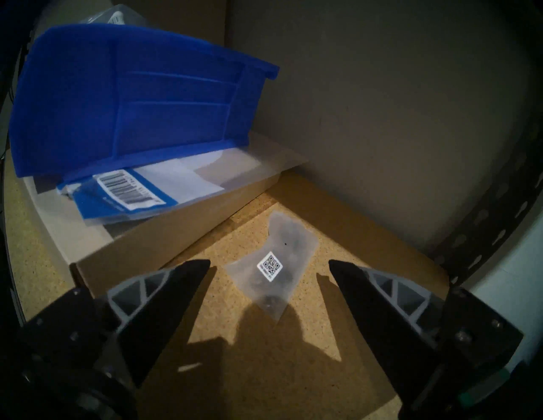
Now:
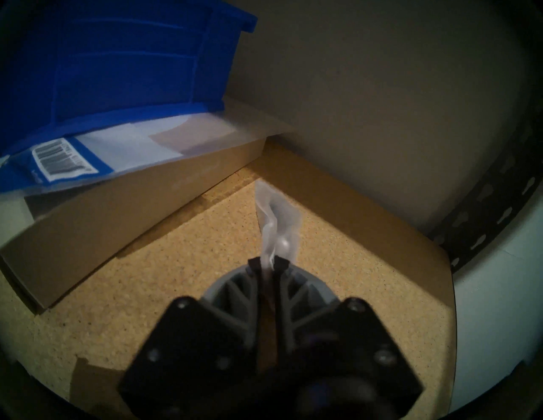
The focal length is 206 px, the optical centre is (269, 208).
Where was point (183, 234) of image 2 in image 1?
[217, 250]
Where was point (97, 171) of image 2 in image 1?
[164, 202]
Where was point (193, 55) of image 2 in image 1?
[228, 103]
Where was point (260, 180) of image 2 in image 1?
[277, 204]
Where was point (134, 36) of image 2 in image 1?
[183, 89]
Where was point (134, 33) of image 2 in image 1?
[183, 86]
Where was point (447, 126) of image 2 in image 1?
[445, 157]
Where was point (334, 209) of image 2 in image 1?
[342, 231]
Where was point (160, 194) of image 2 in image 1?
[201, 218]
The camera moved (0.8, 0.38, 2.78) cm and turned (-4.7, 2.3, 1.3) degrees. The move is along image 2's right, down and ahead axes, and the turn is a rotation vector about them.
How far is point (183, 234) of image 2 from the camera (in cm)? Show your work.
In image 1: (217, 250)
Lens distortion: small
Without the rotation = (217, 250) rotated by (4.7, -2.3, -1.3) degrees = (210, 234)
Parallax in x = 210 − 183 = 27 px
Pixels from centre = 210 − 269 = -59 px
Depth = (focal length × move right − pixels from centre × move ahead) / parallax = (206 × 0.8 − (-59) × 2.78) / 27 = (164.8 − (-164.02)) / 27 = 328.82 / 27 = 12.2 cm
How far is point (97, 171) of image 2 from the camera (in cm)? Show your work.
In image 1: (164, 202)
Lens distortion: too large to triangulate
Depth by eye ≈ 6.7 cm
